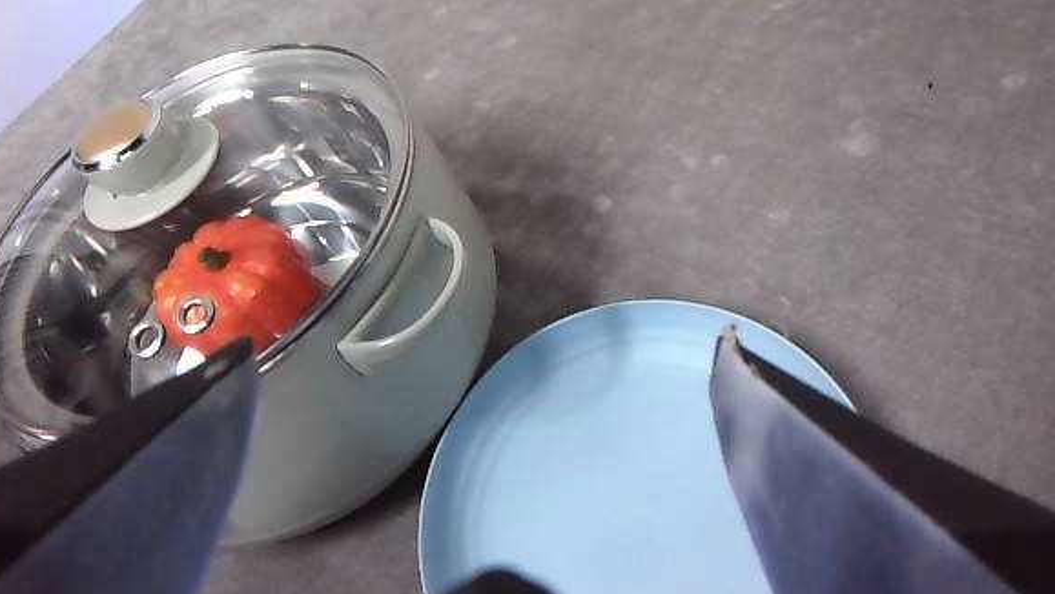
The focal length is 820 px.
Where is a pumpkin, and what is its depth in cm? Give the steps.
Position in the image: (235, 283)
Edges: (178, 343), (286, 235)
Size in pixels = √((286 - 178)² + (343 - 235)²) = 153 px
Actual size ≈ 7.5 cm
Distance from the camera = focal length × actual size / size in pixels = 820 × 7.5 / 153 = 40.2 cm
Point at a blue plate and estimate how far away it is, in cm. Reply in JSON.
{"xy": [578, 476], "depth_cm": 39.2}
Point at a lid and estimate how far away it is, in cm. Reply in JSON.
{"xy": [286, 133], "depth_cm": 49.0}
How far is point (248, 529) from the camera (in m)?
0.38
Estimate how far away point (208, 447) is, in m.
0.11
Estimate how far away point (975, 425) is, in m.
0.35
